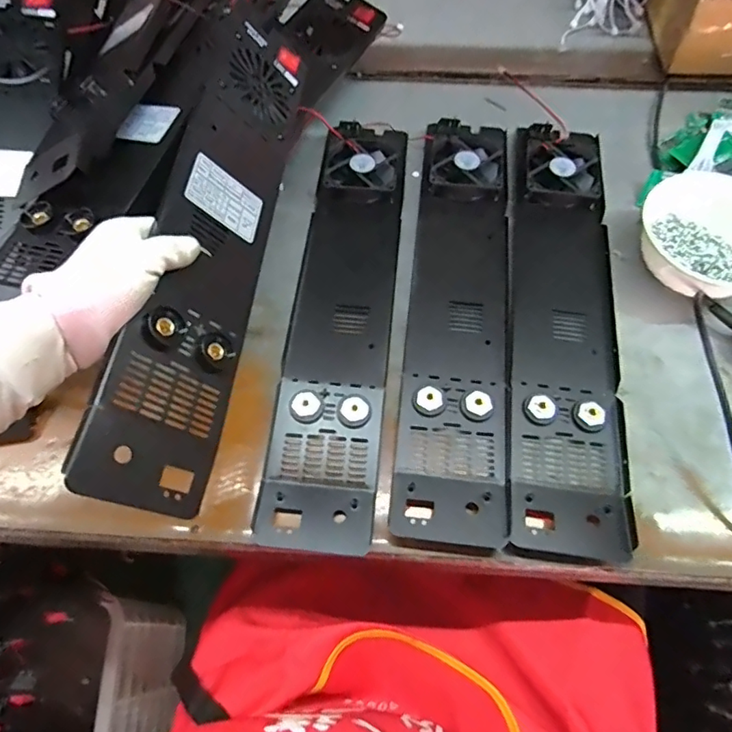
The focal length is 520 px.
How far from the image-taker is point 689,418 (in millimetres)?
491

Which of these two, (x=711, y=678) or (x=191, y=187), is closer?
(x=191, y=187)

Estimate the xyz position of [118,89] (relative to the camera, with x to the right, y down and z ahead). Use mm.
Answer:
(-243, -271, 512)

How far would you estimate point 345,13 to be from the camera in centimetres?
68.5

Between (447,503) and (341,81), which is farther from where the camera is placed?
(341,81)

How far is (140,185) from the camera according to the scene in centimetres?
48.0

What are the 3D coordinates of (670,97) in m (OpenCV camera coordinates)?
(0.399, -0.353, 0.685)

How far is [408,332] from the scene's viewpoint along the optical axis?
50.8cm

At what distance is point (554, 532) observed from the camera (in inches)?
16.49

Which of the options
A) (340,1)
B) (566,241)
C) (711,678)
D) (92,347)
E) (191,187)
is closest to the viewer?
(92,347)

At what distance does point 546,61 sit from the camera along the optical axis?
731mm

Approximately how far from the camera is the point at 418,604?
20.81 inches

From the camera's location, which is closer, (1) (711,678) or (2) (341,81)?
(2) (341,81)

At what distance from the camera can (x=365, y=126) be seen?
65.8cm

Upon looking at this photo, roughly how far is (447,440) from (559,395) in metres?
0.115

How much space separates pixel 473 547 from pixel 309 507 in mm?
138

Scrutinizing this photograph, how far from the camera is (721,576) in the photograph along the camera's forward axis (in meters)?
0.421

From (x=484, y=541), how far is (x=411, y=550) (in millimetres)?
59

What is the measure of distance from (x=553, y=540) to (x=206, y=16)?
26.21 inches

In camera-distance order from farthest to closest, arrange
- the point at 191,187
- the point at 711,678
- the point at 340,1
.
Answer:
the point at 711,678 → the point at 340,1 → the point at 191,187

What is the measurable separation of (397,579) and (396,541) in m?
0.124

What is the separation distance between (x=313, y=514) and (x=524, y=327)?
0.269 metres

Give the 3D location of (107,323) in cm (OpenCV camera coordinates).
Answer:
(-17.1, -2.8, 34.5)
